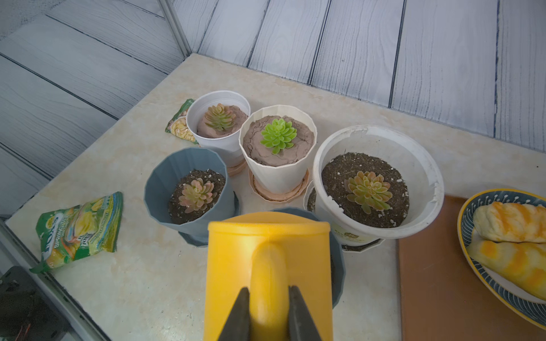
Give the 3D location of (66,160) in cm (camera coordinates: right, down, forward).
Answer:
(-59.3, -5.8, 56.0)

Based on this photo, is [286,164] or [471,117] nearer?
[286,164]

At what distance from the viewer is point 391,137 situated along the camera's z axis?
11.61 inches

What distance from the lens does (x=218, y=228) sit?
111mm

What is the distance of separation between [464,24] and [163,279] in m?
0.718

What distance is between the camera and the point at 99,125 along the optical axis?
596 millimetres

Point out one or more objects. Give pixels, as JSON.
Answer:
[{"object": "plate", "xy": [501, 296]}]

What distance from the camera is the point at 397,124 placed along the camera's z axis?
0.484 m

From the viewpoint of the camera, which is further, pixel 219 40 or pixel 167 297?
pixel 219 40

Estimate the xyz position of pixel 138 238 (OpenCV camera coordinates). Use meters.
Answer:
(-0.280, 0.113, 0.410)

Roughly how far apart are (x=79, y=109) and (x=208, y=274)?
0.716m

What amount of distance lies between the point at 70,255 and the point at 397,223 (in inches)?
23.84

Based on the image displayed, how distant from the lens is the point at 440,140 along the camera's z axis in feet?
1.479

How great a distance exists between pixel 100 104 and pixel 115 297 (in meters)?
0.533

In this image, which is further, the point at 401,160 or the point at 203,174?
the point at 203,174

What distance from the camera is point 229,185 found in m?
0.313

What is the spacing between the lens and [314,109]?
20.90 inches

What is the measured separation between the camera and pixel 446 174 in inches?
16.05
